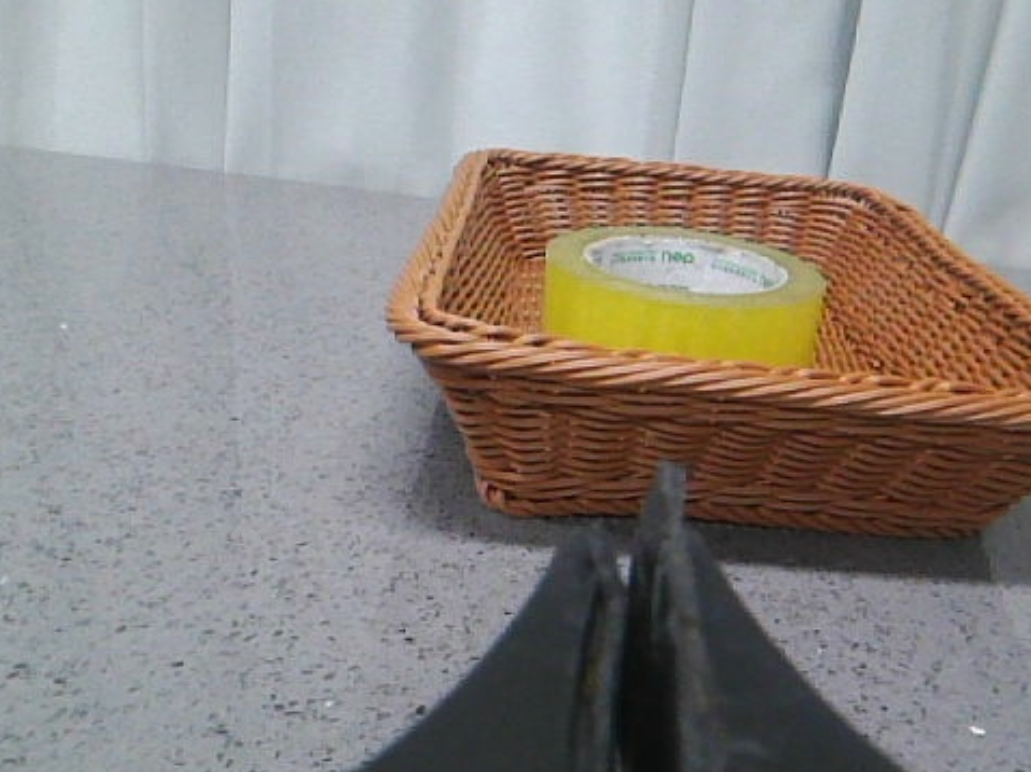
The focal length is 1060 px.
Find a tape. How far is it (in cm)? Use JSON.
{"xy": [671, 292], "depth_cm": 37.6}
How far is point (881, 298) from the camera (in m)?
0.528
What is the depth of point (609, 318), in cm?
37.6
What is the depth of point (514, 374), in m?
0.294
